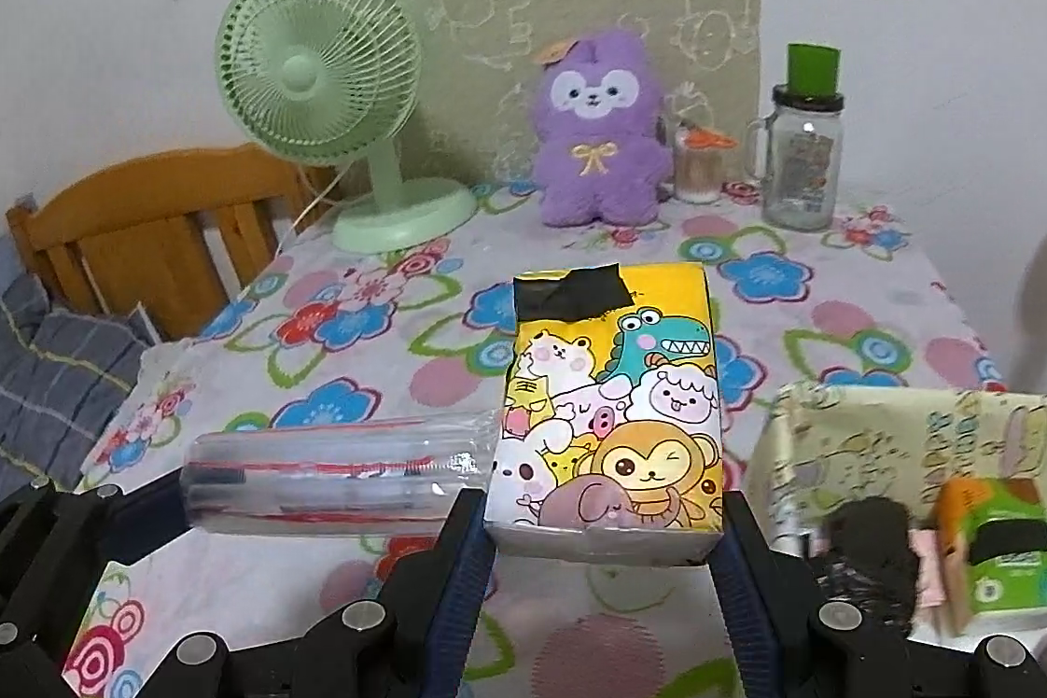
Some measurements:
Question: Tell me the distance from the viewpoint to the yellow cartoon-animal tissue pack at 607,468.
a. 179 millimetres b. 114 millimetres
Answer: b

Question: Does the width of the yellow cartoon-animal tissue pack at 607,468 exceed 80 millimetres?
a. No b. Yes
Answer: a

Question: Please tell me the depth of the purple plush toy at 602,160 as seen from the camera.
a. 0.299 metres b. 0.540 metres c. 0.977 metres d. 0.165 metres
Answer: b

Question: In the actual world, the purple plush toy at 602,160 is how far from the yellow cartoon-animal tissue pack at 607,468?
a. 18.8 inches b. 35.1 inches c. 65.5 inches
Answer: a

